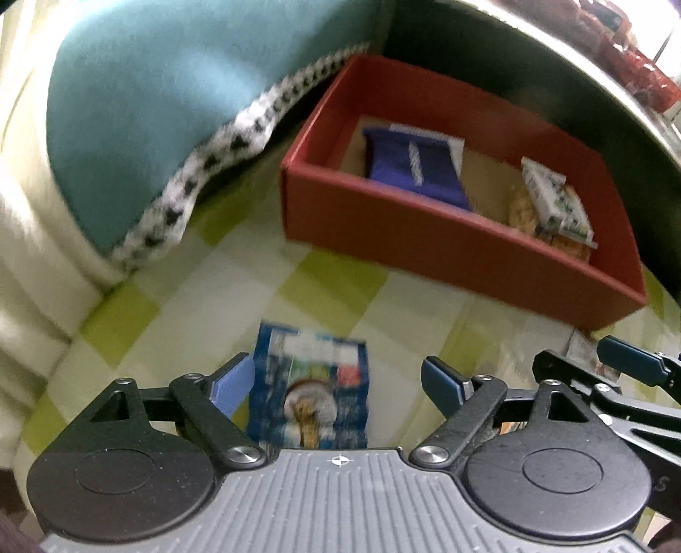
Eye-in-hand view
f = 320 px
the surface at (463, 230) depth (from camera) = 16.7 cm
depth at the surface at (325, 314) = 20.0 cm
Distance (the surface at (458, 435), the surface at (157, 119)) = 17.7 cm
